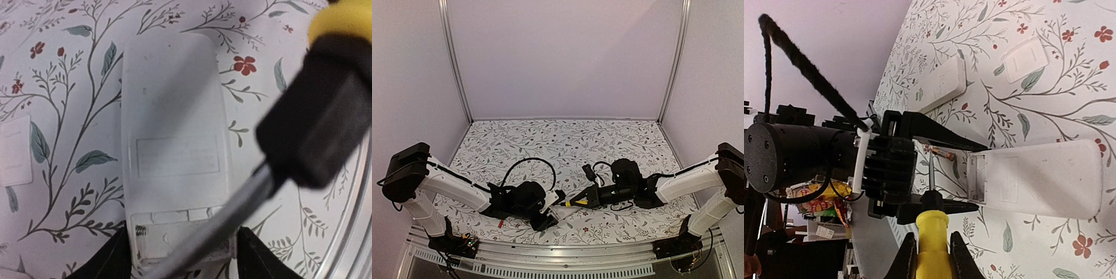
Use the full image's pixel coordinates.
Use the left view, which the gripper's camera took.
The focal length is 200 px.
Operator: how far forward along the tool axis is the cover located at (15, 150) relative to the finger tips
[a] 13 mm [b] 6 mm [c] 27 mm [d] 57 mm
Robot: c
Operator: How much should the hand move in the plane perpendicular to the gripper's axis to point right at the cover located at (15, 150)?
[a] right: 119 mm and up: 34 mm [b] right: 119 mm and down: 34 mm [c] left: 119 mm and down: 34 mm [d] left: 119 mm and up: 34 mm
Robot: d
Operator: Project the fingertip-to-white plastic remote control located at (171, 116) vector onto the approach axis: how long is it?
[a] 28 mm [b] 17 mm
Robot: a
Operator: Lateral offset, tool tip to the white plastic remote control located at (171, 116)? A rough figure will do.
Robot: Left: 7 mm
